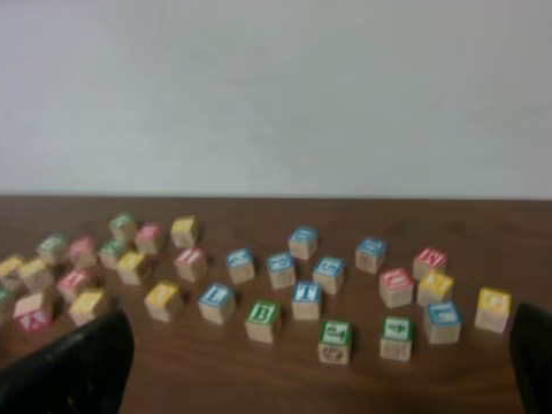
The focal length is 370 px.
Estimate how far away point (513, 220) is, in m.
0.56
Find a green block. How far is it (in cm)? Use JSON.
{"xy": [263, 312], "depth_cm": 41.5}
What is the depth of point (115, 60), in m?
0.58
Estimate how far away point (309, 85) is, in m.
0.56
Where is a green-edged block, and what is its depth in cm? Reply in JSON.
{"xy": [335, 329], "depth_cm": 38.7}
